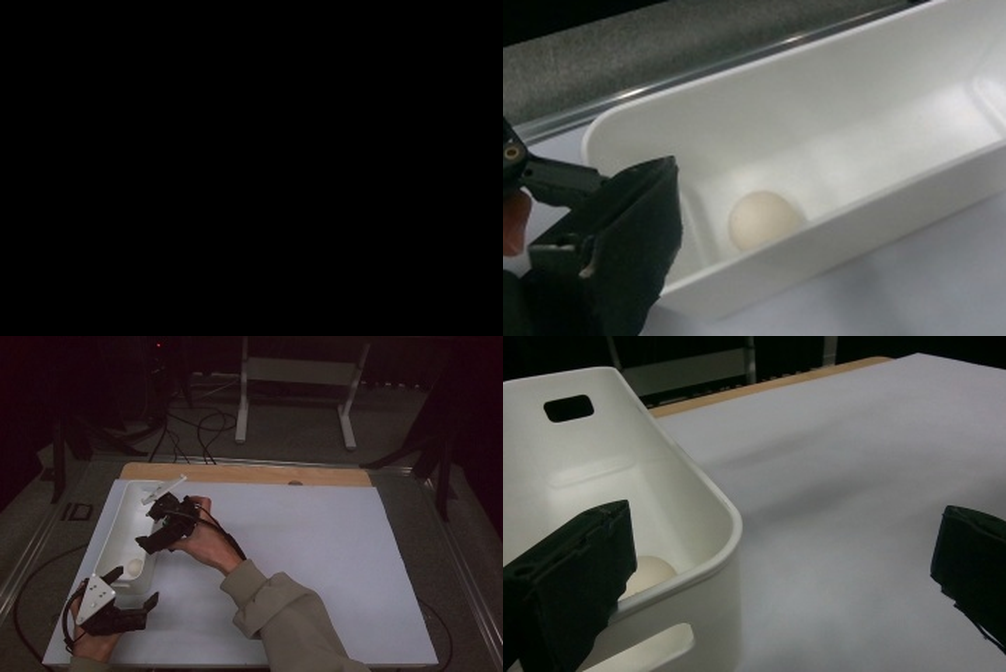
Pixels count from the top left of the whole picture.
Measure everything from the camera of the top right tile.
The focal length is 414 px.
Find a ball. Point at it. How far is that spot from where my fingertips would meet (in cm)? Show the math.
Where the fingertips would meet: at (842, 181), depth ≈ 11.2 cm
Ball: at (762, 217), depth ≈ 24.4 cm
Forward = object depth - fingertip depth = 24.4 - 11.2 = 13.2 cm
Right of the fingertips ≈ -3.7 cm
Down from the fingertips ≈ 2.9 cm
Straight-line distance = √(forward² + right² + down²) = √(13.2² + (-3.7)² + 2.9²) = 14.0 cm
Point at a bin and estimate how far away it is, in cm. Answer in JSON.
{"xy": [940, 44], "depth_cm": 26.2}
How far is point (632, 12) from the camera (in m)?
1.256
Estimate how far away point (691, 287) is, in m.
0.163
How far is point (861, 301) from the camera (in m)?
0.242
